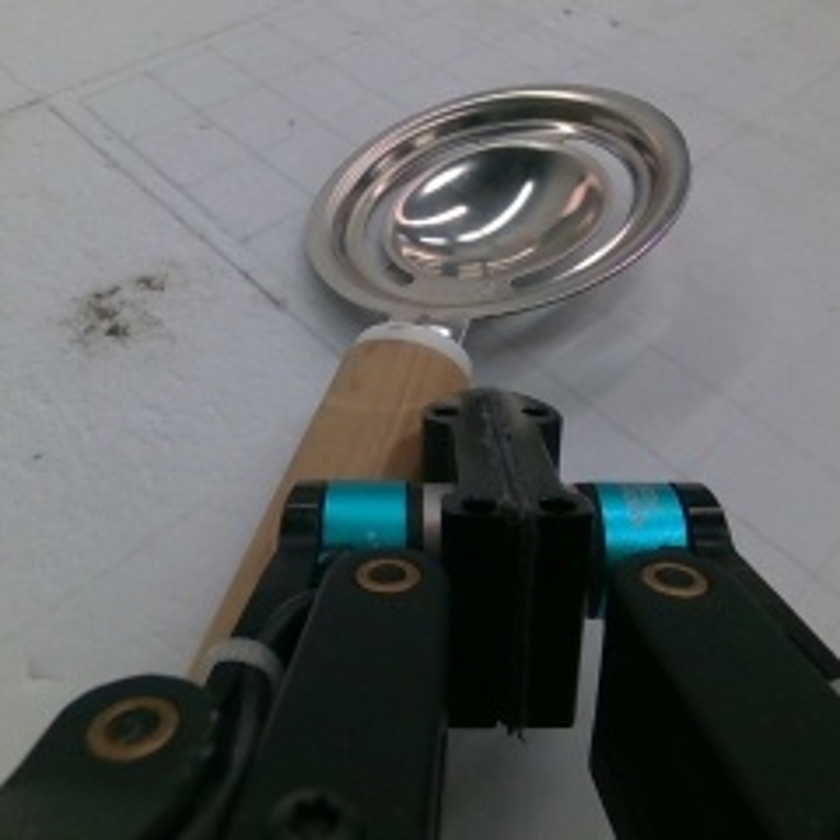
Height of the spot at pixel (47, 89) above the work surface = 0.0 in
